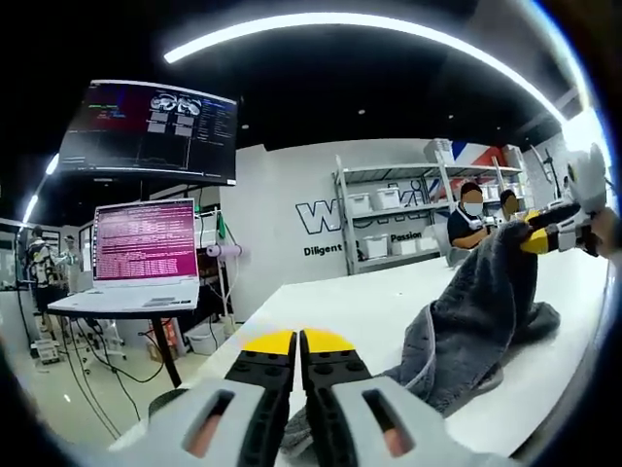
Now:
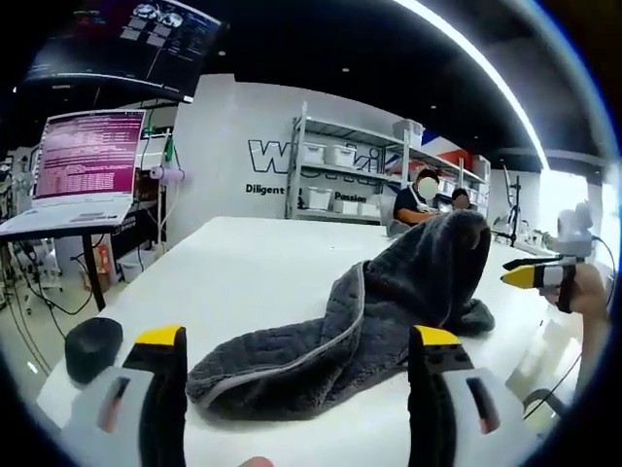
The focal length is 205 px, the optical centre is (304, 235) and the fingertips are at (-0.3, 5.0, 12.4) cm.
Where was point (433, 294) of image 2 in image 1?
[498, 313]
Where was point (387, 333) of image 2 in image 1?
[459, 363]
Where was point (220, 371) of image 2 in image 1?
[308, 426]
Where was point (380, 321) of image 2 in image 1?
[452, 354]
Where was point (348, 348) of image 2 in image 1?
[424, 387]
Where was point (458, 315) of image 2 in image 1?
[525, 325]
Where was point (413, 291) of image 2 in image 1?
[479, 316]
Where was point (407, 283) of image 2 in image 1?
[473, 311]
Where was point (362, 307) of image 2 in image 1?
[434, 347]
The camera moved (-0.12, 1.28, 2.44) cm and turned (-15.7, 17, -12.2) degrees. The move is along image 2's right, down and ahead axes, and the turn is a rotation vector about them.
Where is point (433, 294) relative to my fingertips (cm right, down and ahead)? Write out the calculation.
In image 1: (498, 313)
Lens distortion: too large to triangulate
Depth ≈ 22.0 cm
Right of the camera ≈ 16.9 cm
Down from the camera ≈ 7.6 cm
From the fingertips = (right, down, depth) - fingertips = (16.9, 7.6, 22.0) - (-0.3, 5.0, 12.4) = (17.2, 2.6, 9.6) cm
Between the fingers? no
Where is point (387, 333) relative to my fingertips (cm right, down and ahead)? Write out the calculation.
In image 1: (459, 363)
Lens distortion: too large to triangulate
Depth ≈ 20.0 cm
Right of the camera ≈ 9.4 cm
Down from the camera ≈ 11.1 cm
From the fingertips = (right, down, depth) - fingertips = (9.4, 11.1, 20.0) - (-0.3, 5.0, 12.4) = (9.7, 6.1, 7.6) cm
Between the fingers? no
